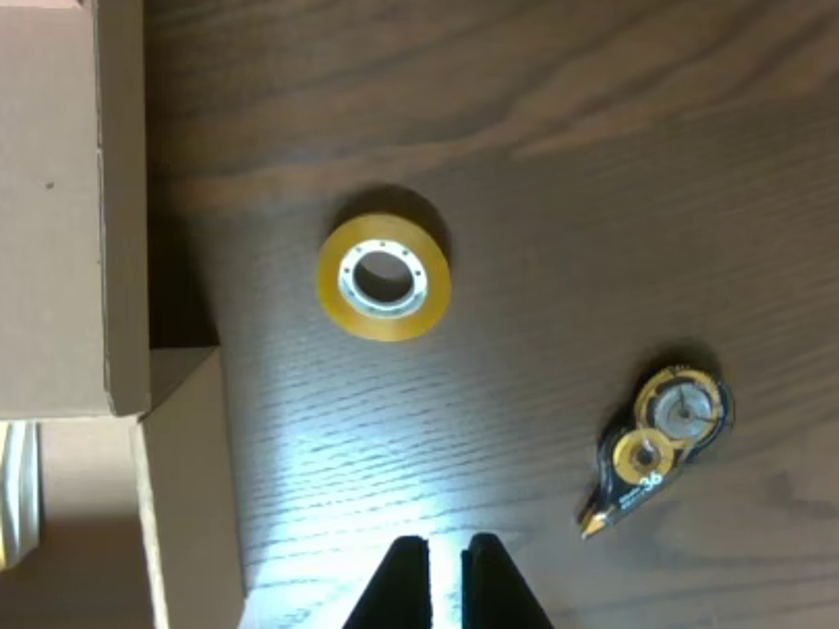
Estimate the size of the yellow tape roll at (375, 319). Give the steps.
True size ≈ 5.5 cm
Edges: (317, 277), (448, 277)
Size in pixels = 448 − 317 = 131 px
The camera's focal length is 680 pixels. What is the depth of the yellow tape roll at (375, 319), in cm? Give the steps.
Distance from the camera = focal length × true size ÷ size in pixels = 680 × 5.5 ÷ 131 = 28.5 cm
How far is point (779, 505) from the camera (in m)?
0.342
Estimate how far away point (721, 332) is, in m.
0.317
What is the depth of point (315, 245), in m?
0.294
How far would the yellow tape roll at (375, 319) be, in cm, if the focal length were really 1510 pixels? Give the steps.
Distance from the camera = focal length × true size ÷ size in pixels = 1510 × 5.5 ÷ 131 = 63.4 cm
